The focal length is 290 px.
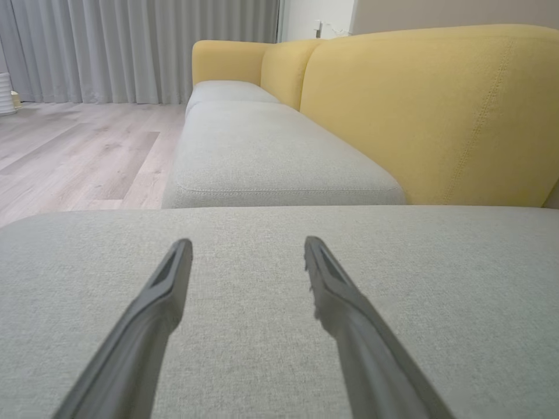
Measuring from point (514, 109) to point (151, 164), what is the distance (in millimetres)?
1539

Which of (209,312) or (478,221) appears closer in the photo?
(209,312)

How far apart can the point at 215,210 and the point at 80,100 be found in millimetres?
3740

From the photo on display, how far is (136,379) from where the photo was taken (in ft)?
0.181

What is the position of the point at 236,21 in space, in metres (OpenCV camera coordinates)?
(-0.486, -2.132, 3.229)

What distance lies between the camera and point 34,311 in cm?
22.1

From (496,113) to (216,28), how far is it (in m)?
3.405

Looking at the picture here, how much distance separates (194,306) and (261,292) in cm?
6.4

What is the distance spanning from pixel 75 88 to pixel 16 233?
3.689 meters

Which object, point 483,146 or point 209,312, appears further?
point 483,146

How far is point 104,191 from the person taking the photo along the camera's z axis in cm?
122.6

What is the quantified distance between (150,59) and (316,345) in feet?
12.311

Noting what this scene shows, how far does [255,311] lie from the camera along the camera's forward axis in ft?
0.817

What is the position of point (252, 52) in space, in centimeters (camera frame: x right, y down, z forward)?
(-24.3, -138.8, 254.5)

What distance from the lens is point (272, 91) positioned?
2.122 metres

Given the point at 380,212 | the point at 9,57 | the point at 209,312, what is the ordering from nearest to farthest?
the point at 209,312
the point at 380,212
the point at 9,57

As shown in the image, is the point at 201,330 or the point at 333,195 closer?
the point at 201,330

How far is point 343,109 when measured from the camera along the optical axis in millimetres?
1097

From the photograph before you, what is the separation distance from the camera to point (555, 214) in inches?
22.07

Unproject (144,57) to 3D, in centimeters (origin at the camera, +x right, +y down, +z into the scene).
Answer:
(-153.1, -173.5, 310.7)

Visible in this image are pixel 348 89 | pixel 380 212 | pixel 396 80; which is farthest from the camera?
pixel 348 89

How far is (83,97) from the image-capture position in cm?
312.0

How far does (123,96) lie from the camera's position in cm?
324.5
